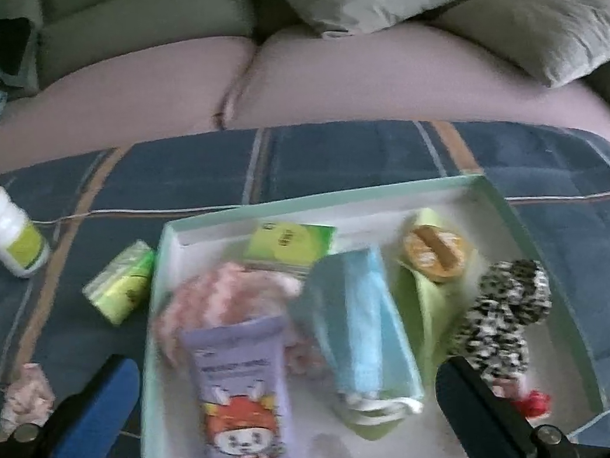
<question>Suppose the purple tissue pack @ (240, 401) is rotated so it points at the leopard scrunchie @ (505, 307). Does it then point right or left in the camera's view?</question>
<answer>right</answer>
<question>Reading the scene left to right like a line of text, which comes first, the blue mask @ (359, 337) or the leopard scrunchie @ (505, 307)?</question>
<answer>the blue mask</answer>
<question>Scanning this photo from top to bottom, which of the leopard scrunchie @ (505, 307) or the purple tissue pack @ (240, 401) do you reach last?</question>
<answer>the purple tissue pack</answer>
